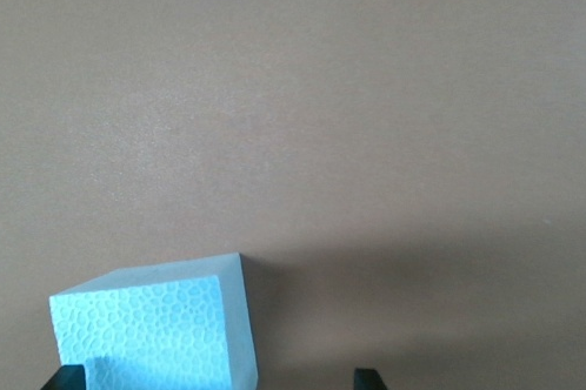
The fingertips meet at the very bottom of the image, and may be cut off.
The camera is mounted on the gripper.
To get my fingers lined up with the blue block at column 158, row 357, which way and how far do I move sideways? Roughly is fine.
left by 2 centimetres

